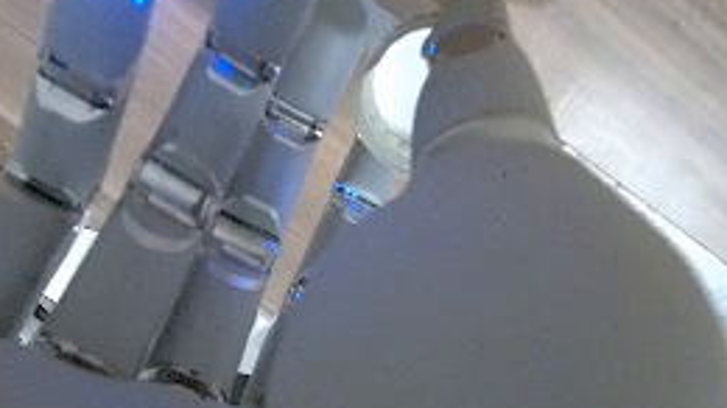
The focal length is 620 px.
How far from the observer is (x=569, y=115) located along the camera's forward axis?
0.611 feet

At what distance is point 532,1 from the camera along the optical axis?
0.543ft

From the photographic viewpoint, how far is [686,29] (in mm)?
154

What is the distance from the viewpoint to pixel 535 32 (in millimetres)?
171

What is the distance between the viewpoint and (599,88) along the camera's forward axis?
176 mm

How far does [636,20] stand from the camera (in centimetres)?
15.8

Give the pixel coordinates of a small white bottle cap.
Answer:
(395,90)
